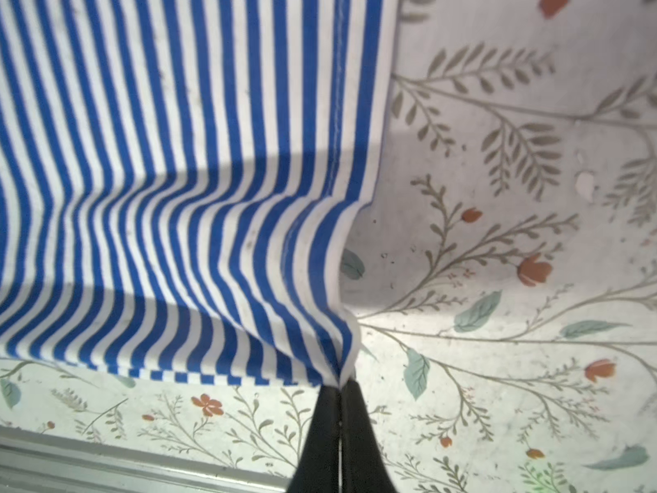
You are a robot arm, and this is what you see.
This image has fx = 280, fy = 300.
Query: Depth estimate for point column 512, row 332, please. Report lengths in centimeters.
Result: 11.3 cm or so.
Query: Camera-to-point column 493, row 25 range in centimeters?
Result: Approximately 7.5 cm.
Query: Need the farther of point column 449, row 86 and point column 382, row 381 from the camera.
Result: Point column 382, row 381 is the more distant one.
